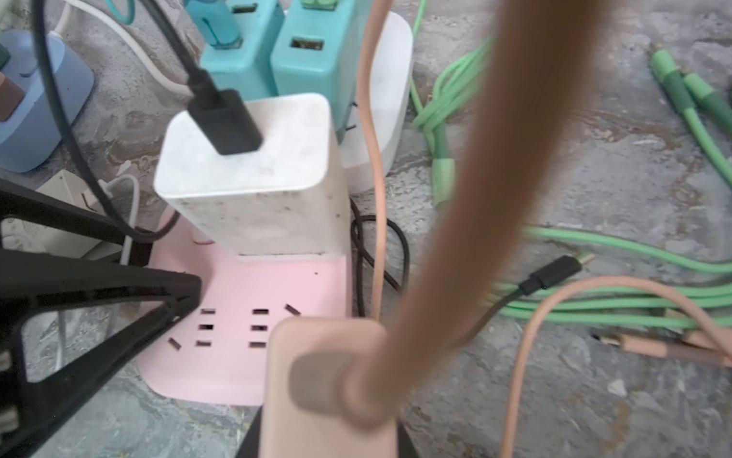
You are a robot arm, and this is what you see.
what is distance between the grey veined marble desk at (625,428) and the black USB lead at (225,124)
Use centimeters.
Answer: 17.7 cm
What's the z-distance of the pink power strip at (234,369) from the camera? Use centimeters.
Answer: 12.4 cm
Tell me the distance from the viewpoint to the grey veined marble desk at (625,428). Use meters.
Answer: 0.141 m
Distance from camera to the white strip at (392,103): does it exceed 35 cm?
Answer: No
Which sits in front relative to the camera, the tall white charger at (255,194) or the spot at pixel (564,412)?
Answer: The tall white charger at (255,194)
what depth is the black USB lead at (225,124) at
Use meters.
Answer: 0.082 m
